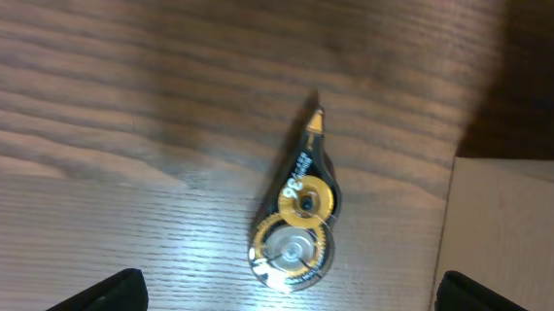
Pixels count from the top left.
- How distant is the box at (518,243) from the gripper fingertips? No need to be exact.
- 115 mm
